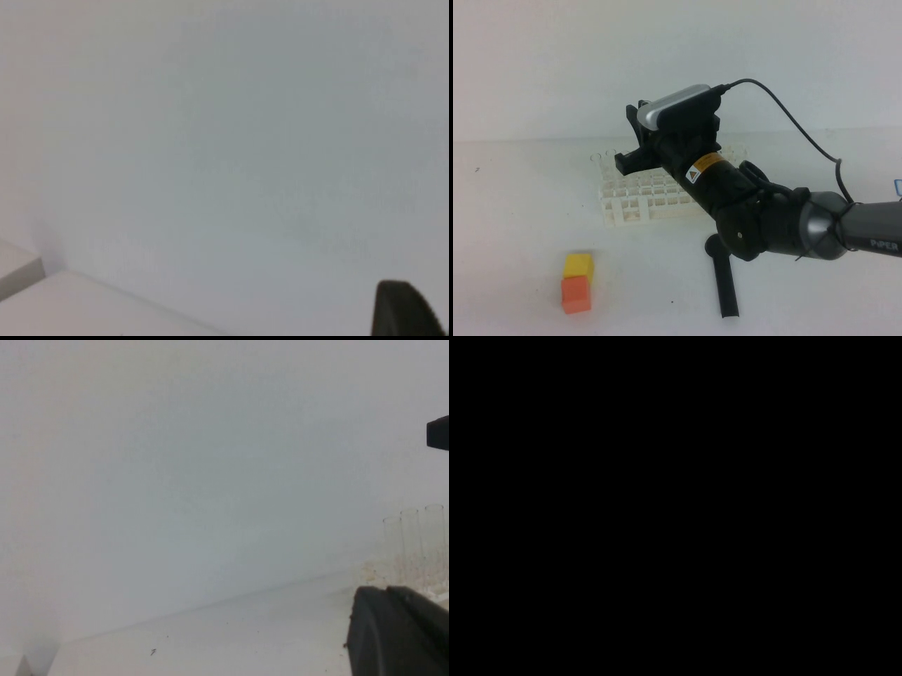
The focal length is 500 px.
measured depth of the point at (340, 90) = 29.9 centimeters.
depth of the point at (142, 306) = 47.6 centimeters.
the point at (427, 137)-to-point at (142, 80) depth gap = 10.2 centimeters.
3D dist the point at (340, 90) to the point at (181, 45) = 12.0 centimeters.
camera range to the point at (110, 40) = 39.1 centimeters.
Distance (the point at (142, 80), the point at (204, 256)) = 15.1 centimeters.
